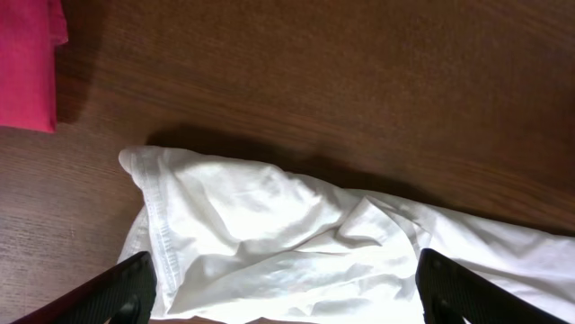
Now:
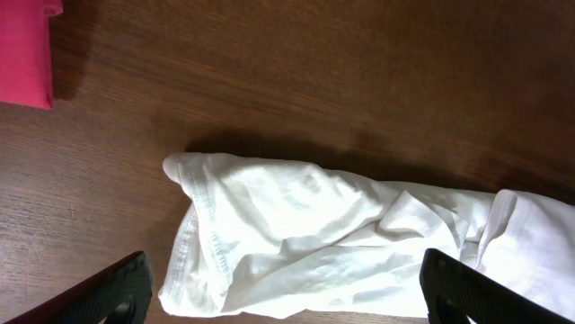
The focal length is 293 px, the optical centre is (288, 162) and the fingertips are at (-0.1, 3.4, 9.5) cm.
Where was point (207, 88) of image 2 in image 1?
[205, 110]
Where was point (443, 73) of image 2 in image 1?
[434, 93]
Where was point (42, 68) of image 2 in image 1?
[47, 94]
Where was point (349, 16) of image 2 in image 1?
[342, 41]
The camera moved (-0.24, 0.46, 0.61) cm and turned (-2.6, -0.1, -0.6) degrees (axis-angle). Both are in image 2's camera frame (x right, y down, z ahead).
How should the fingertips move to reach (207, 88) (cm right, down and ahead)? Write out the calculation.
Same point in image 1: (205, 110)
Lens distortion: small
With the camera's turn undone = (205, 110) rotated by (2.6, 0.1, 0.6) degrees = (205, 95)
Parallax in y = 95 - 88 = 7 px, too small to triangulate
Depth ~ 22.4 cm
Right of the camera = (x - centre x) * depth / focal length = (207 - 288) * 22.4 / 293 = -6.2 cm
Down from the camera = (y - centre y) * depth / focal length = (88 - 162) * 22.4 / 293 = -5.7 cm
From the fingertips = (right, down, depth) - fingertips = (-6.2, -5.7, 22.4) - (-0.1, 3.4, 9.5) = (-6.1, -9.1, 12.9) cm
Between the fingers? no
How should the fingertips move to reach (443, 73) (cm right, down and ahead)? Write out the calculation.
Same point in image 1: (434, 93)
Lens distortion: small
With the camera's turn undone = (434, 93) rotated by (2.6, 0.1, 0.6) degrees = (437, 80)
Parallax in y = 80 - 73 = 7 px, too small to triangulate
Depth ~ 25.4 cm
Right of the camera ~ 13.6 cm
Down from the camera ~ -7.8 cm
From the fingertips = (right, down, depth) - fingertips = (13.6, -7.8, 25.4) - (-0.1, 3.4, 9.5) = (13.7, -11.2, 15.9) cm
Between the fingers? no
